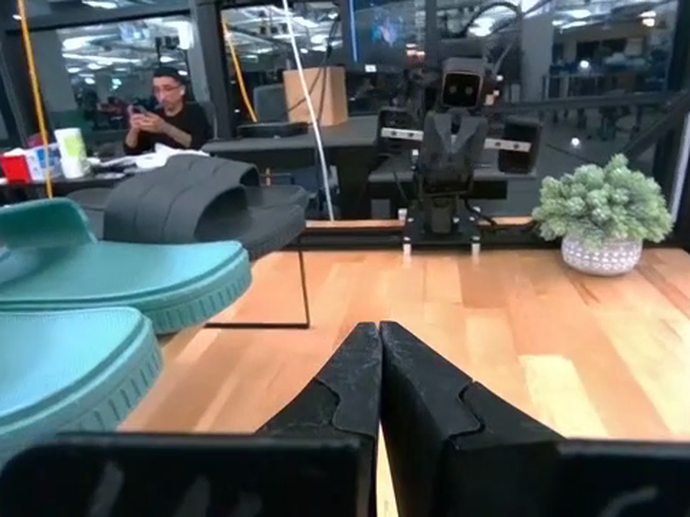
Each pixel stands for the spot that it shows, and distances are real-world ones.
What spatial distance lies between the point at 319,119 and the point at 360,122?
4.65 inches

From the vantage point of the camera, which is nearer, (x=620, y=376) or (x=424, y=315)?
(x=620, y=376)

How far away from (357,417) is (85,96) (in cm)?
402.2

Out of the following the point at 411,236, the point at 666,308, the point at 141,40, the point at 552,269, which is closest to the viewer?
the point at 666,308

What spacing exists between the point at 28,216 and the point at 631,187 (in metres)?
0.617

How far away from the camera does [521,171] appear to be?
558 millimetres

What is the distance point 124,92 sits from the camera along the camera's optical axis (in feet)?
10.993

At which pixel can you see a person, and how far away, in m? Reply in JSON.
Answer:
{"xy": [166, 117], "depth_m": 2.759}

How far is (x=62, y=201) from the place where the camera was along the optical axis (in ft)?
1.001

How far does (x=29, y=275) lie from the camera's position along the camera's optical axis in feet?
0.940

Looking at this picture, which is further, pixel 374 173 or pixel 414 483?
pixel 374 173

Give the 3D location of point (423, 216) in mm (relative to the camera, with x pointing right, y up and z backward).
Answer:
(136, 74, -817)

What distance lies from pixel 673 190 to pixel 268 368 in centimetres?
63.9

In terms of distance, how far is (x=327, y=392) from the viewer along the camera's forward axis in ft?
0.227

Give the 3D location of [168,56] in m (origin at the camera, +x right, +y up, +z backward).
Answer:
(-1.247, 1.428, -3.268)

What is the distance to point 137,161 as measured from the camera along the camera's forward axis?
2.199 metres

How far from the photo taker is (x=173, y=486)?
0.034m

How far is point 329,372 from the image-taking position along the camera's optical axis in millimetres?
76
